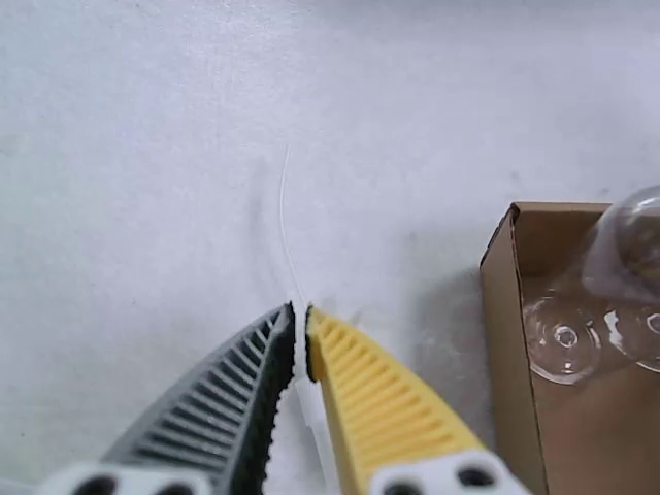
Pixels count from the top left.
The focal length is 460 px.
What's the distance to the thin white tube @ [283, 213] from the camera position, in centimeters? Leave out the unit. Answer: 22.2
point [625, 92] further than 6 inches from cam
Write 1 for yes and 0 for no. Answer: 1
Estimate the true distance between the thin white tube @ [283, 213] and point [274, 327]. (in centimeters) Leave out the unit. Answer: 11.0
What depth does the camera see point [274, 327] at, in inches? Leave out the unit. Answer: 4.7
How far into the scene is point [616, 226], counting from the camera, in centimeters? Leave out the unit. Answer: 13.6
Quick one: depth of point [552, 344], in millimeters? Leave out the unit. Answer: 199
